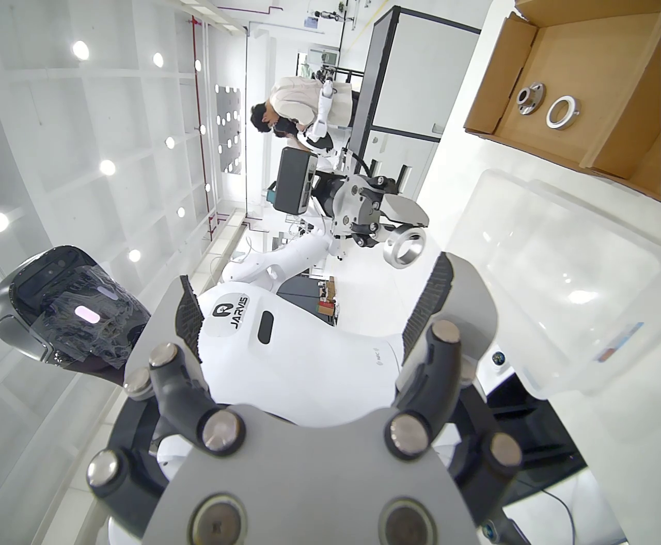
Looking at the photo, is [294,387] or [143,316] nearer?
[294,387]

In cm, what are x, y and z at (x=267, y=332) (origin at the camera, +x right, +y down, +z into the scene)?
(-8.4, 11.4, 42.1)

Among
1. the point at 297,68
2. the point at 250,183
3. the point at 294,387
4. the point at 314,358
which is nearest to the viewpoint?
the point at 294,387

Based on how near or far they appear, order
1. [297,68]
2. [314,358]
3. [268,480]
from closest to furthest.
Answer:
1. [268,480]
2. [314,358]
3. [297,68]

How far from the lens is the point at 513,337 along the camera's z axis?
404mm

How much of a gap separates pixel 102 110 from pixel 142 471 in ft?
16.05

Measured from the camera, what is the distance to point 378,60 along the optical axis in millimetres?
838

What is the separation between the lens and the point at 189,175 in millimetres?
5412

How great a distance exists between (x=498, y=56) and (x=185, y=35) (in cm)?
651.8

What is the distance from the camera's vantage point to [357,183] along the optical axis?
30.2 cm

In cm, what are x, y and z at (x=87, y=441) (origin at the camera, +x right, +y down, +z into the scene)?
(-345.0, 266.4, 353.3)

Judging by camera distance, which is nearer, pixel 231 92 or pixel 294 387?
pixel 294 387

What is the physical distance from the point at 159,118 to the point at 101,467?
580.3 cm

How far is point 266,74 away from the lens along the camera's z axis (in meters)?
5.36

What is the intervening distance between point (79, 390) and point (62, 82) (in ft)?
13.40

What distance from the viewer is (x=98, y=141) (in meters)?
3.33

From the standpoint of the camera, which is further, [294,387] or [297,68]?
[297,68]

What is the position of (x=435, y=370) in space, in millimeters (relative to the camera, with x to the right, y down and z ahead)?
(32, 29, 66)

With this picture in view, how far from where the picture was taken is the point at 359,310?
3841mm

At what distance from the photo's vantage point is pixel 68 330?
0.36 meters

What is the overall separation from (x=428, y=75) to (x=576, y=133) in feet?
2.32

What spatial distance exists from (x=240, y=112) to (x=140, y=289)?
14.614 ft

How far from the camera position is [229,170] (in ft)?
21.02
